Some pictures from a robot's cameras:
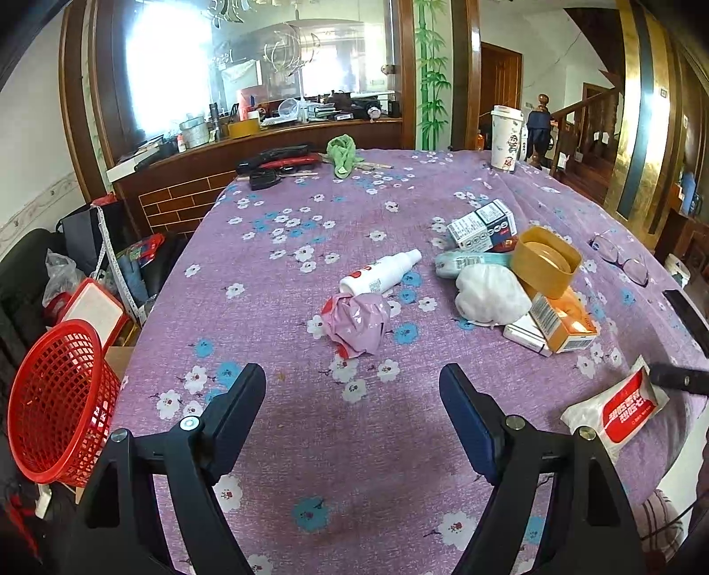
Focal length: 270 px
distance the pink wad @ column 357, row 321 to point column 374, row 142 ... 0.82 meters
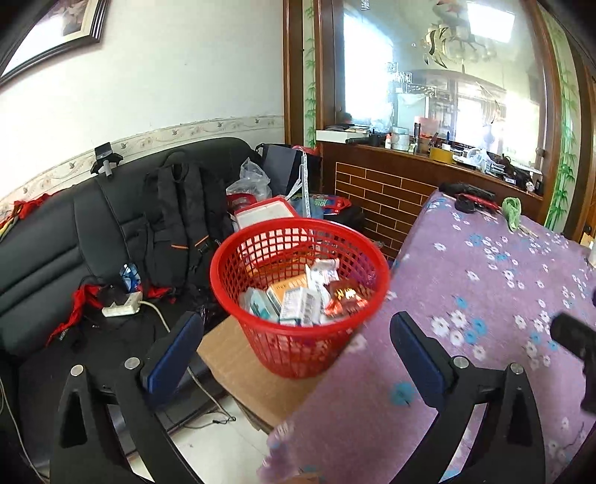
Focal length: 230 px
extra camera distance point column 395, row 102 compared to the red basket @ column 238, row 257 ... 0.64 meters
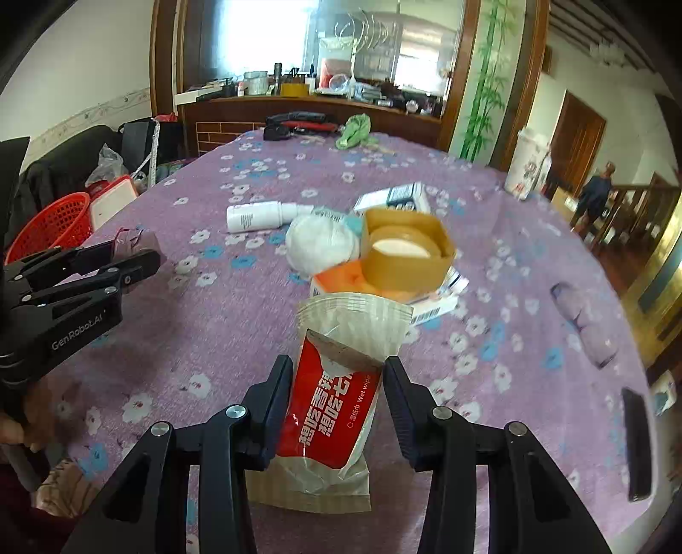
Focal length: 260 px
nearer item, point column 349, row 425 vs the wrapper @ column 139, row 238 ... point column 349, row 425
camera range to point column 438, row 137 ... 0.75 meters
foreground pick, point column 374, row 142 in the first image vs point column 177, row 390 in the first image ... point column 177, row 390 in the first image
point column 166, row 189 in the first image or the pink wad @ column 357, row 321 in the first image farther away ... point column 166, row 189 in the first image
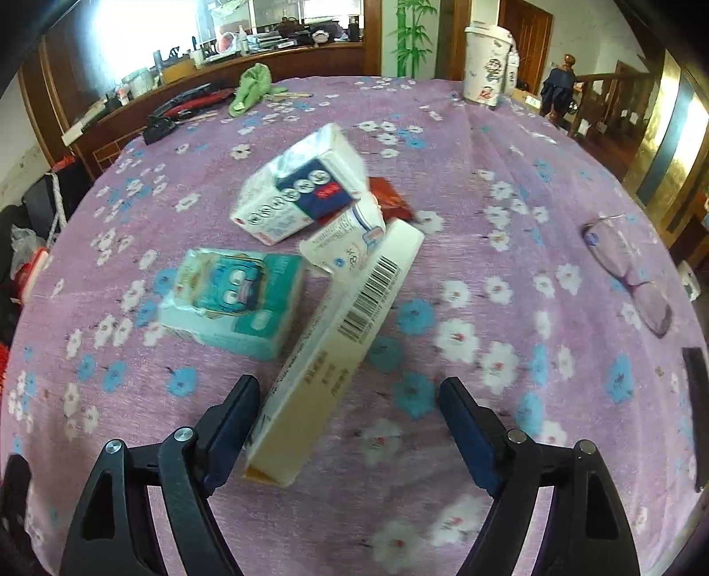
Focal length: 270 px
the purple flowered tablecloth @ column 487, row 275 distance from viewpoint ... 0.15 meters
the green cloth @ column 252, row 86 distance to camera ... 0.35 meters
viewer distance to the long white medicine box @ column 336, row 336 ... 0.10 meters
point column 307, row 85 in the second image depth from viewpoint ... 1.18 meters
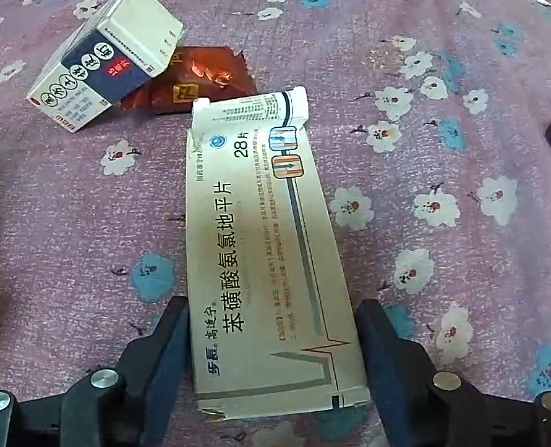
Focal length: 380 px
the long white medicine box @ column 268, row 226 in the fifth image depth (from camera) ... 0.14 meters
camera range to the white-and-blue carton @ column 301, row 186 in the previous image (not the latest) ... 0.13 meters
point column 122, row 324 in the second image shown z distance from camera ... 0.57 meters
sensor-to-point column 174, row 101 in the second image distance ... 0.92 meters
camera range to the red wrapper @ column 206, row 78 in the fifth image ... 0.17 meters
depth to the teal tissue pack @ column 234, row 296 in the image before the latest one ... 0.13 meters
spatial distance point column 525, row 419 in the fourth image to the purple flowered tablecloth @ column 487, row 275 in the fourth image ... 0.09 meters
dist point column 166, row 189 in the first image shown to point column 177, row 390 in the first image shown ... 0.99 meters
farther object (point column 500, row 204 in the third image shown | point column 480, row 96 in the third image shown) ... point column 480, row 96 in the third image shown
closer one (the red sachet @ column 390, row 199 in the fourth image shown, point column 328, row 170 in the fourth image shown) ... point column 328, row 170 in the fourth image shown
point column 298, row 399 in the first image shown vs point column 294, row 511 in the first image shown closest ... point column 294, row 511 in the first image shown
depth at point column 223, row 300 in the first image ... 0.27 meters
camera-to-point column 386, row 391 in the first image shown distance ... 0.19 meters
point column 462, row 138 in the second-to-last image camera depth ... 0.26 meters
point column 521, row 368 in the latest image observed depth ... 0.11 meters
